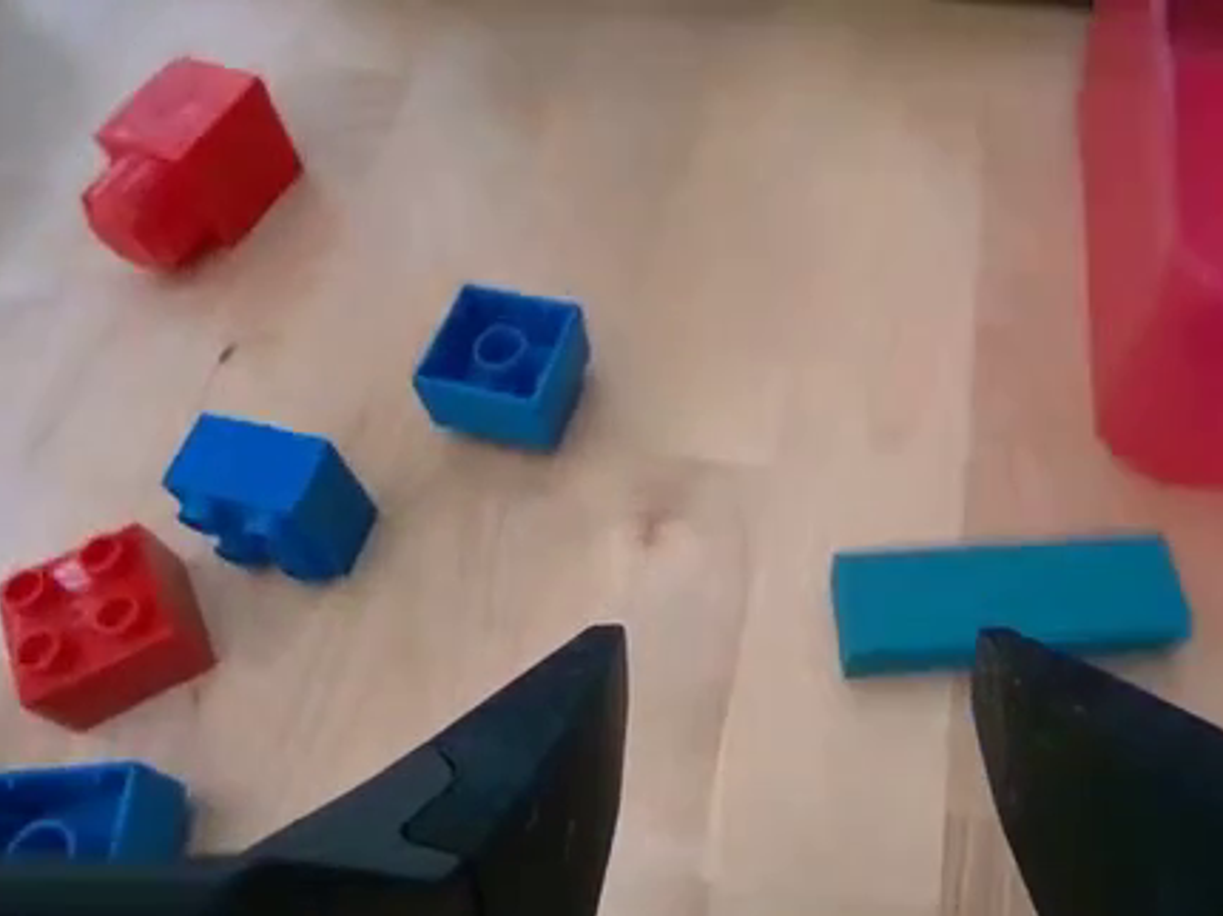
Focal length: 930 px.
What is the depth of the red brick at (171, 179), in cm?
26.0
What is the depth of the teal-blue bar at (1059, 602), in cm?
19.4
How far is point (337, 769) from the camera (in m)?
0.194
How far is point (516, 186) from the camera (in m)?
0.280
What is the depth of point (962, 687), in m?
0.198
